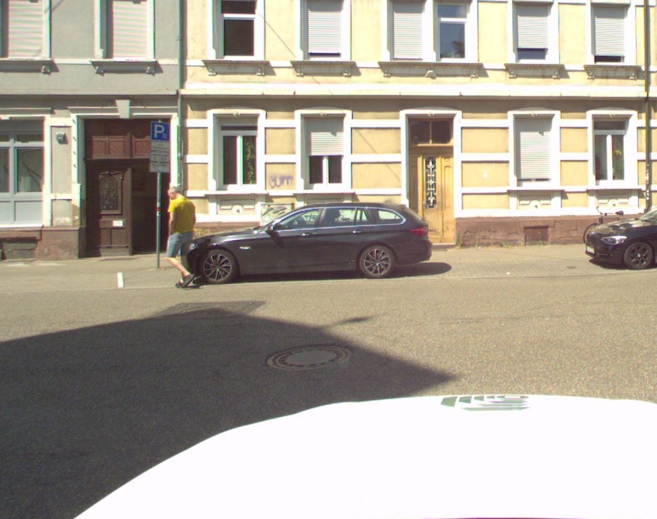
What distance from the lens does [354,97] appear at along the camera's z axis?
15078 millimetres

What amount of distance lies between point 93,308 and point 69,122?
909 cm

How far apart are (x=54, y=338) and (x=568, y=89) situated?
517 inches

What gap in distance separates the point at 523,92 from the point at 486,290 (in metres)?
8.14

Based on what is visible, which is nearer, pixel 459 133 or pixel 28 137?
pixel 459 133

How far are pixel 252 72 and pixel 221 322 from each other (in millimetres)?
10102

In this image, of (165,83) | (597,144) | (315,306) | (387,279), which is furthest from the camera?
(165,83)

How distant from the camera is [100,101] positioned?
16290mm

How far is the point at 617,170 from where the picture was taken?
14.5m

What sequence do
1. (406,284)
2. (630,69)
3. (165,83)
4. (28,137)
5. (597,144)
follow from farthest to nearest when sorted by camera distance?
(28,137) > (165,83) > (597,144) > (630,69) > (406,284)

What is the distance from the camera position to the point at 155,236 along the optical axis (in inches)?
833

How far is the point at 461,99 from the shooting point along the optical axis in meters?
14.6

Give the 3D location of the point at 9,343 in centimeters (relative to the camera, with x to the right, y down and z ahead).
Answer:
(-329, 84, 722)

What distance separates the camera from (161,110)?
16.0m

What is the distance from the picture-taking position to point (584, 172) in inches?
562

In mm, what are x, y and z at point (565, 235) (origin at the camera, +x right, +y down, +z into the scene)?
(6791, -586, 14464)

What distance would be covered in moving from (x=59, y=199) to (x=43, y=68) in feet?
11.3

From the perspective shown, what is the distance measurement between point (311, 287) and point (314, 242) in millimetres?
1154

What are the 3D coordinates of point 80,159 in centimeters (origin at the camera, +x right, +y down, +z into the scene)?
(-632, -277, 1663)

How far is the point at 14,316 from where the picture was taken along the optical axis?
909 centimetres

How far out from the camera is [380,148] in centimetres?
1524

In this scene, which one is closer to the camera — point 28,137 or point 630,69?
point 630,69
